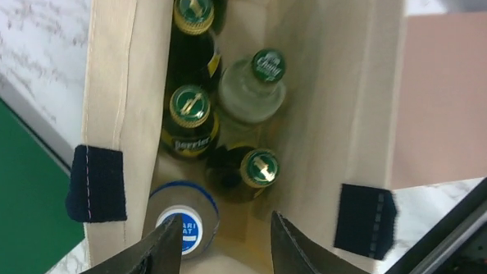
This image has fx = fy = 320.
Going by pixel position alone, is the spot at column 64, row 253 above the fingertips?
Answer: No
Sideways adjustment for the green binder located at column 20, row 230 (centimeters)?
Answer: 21.5 cm to the left
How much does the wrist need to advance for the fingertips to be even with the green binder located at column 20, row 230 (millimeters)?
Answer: Approximately 90 mm
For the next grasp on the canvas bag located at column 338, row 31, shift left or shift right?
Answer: Right
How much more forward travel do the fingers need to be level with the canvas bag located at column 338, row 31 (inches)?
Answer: Approximately 5.7 in
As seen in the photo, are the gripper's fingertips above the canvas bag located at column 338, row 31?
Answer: No
